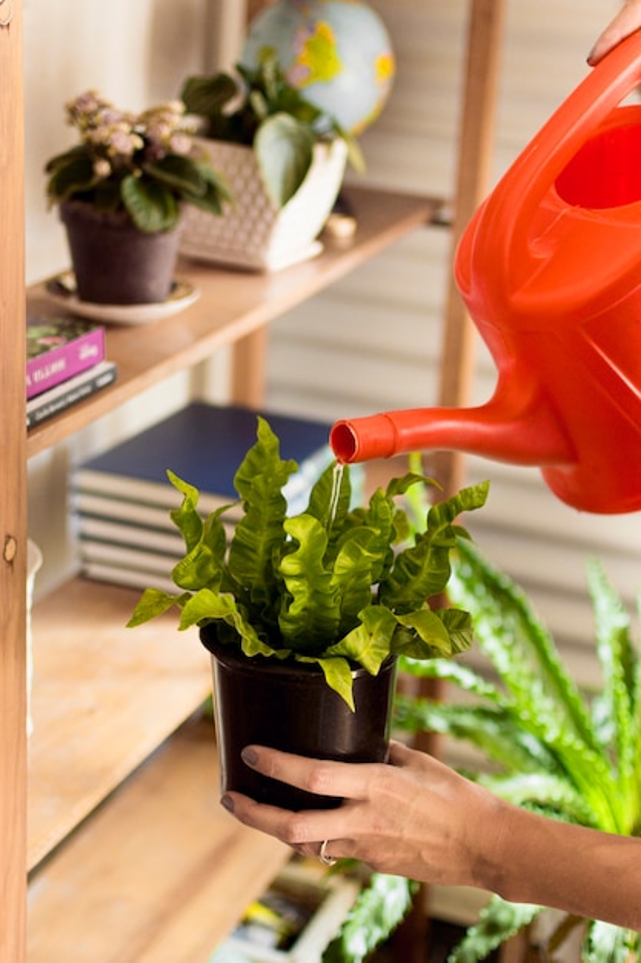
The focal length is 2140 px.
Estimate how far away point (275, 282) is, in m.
2.04
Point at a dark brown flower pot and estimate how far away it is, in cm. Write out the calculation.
Pixel: (292, 719)
Endpoints: (214, 706), (388, 733)
Apparent size = sqrt((388 - 214)^2 + (733 - 706)^2) = 176 px
Real size: about 12.6 cm
Depth = focal length * real size / apparent size = 2140 * 12.6 / 176 = 153.2 cm
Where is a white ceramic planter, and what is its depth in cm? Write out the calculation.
Pixel: (260, 214)
Endpoints: (180, 248), (343, 174)
Apparent size = sqrt((343 - 180)^2 + (248 - 174)^2) = 179 px
Real size: about 17.2 cm
Depth = focal length * real size / apparent size = 2140 * 17.2 / 179 = 205.6 cm
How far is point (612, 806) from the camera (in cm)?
226.7
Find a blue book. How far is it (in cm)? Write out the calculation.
Pixel: (202, 457)
Endpoints: (73, 479), (328, 439)
Apparent size = sqrt((328 - 73)^2 + (479 - 439)^2) = 258 px
Real size: about 26.3 cm
Depth = focal length * real size / apparent size = 2140 * 26.3 / 258 = 218.1 cm
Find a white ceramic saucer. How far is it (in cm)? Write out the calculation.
Pixel: (119, 311)
Endpoints: (48, 296), (188, 306)
Apparent size = sqrt((188 - 48)^2 + (306 - 296)^2) = 140 px
Real size: about 12.3 cm
Depth = focal length * real size / apparent size = 2140 * 12.3 / 140 = 188.0 cm
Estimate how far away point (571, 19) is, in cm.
239.2
